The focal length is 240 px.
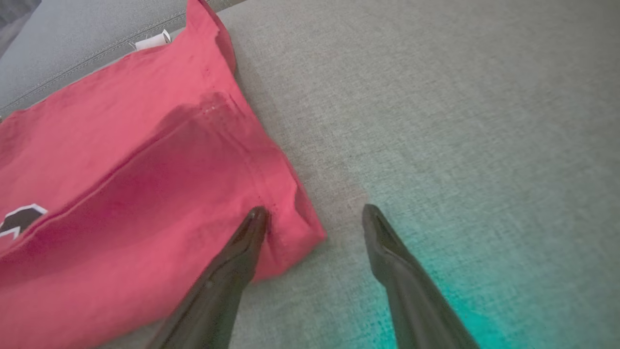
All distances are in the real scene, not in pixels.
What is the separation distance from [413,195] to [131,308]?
0.410ft

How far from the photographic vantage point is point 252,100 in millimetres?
149

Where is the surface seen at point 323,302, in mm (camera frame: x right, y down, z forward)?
(5, 42, 91)

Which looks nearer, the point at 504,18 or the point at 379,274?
the point at 379,274

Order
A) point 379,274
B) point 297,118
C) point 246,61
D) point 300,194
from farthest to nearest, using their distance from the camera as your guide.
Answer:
point 246,61 → point 297,118 → point 300,194 → point 379,274

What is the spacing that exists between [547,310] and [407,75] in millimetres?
125

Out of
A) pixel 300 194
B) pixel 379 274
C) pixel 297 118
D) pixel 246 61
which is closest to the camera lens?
pixel 379 274

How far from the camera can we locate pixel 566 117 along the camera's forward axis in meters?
0.11

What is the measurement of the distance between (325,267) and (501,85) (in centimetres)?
13.1

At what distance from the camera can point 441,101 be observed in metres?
0.12

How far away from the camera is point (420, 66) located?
0.14m

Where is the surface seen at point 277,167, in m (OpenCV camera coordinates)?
(-0.015, -0.012, 0.109)

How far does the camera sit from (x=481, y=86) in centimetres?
12.4

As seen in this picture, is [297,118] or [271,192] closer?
[271,192]

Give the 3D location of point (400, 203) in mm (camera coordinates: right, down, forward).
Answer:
(39, 4, 103)

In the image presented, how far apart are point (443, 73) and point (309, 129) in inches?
3.23

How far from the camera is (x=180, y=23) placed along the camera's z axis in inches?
14.93

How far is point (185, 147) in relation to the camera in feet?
0.32

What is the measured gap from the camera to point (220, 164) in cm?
10.5

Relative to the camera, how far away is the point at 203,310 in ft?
0.21

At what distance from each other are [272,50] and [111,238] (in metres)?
0.15

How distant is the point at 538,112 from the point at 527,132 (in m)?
0.01
